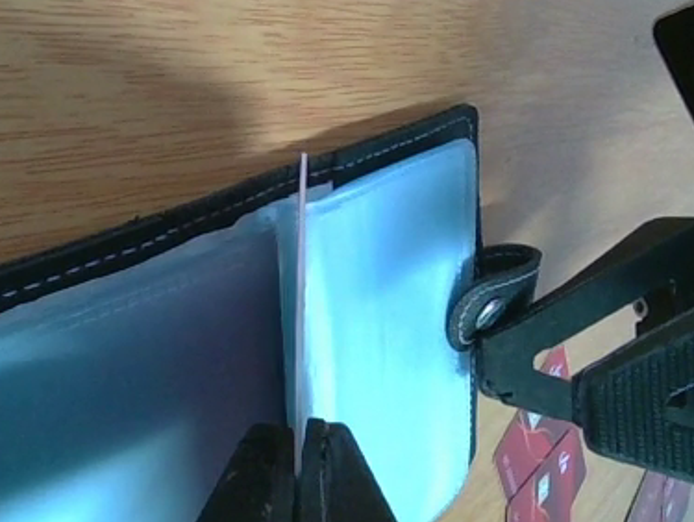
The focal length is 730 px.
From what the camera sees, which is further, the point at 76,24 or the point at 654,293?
the point at 654,293

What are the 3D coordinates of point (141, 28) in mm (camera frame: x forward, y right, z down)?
(103, -30, -34)

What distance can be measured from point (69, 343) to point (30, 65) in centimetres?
3.7

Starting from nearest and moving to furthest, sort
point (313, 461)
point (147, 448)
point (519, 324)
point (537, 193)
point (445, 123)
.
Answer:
point (313, 461), point (147, 448), point (445, 123), point (519, 324), point (537, 193)

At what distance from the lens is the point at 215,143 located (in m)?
0.119

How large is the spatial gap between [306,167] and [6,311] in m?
0.062

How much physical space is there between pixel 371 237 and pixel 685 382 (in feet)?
0.212

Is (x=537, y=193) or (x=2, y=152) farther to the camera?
(x=537, y=193)

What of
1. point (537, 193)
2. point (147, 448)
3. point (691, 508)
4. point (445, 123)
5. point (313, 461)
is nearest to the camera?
point (313, 461)

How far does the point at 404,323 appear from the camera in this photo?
16.0 cm

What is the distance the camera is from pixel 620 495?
37.0 cm

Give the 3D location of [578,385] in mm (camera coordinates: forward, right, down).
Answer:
(143, 44, 23)

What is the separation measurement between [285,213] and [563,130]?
0.135 meters

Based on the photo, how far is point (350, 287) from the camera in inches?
5.60

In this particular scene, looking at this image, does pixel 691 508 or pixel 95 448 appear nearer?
pixel 95 448

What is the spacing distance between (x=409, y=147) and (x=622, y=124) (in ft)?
0.496

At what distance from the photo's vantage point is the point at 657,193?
32.8cm

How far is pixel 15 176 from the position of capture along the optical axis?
0.092m

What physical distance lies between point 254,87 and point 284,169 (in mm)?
17

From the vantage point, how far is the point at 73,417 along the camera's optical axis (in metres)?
0.098

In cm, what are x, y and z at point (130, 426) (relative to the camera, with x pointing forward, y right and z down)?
(10.6, -3.2, 2.4)

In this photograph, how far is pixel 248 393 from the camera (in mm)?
125

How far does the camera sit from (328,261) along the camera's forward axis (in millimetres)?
135
